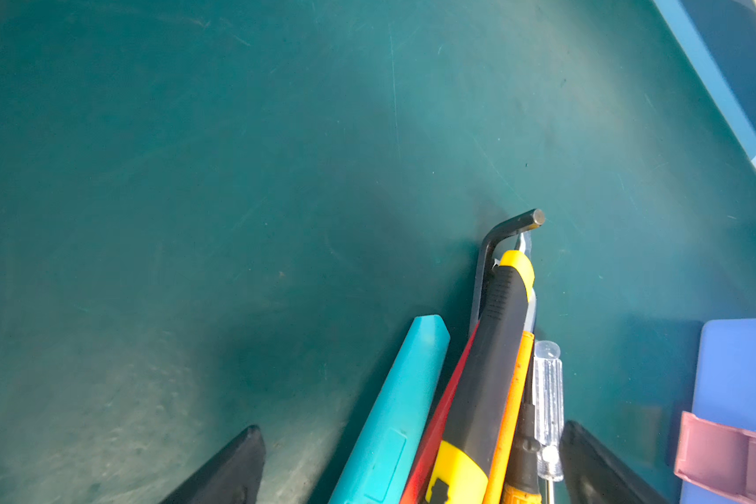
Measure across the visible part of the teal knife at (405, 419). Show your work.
Real size: about 2.5 cm
Endpoints: (374, 405), (424, 428)
Size in pixels = sqrt((424 - 374)^2 + (428 - 405)^2) = 55 px
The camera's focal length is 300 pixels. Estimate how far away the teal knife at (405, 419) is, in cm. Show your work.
Depth = focal length * real size / size in pixels = 300 * 2.5 / 55 = 13.6 cm
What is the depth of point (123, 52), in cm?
11.8
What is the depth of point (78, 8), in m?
0.11
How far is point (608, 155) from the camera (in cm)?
25.1
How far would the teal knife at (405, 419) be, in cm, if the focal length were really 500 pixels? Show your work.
Depth = focal length * real size / size in pixels = 500 * 2.5 / 55 = 22.7 cm
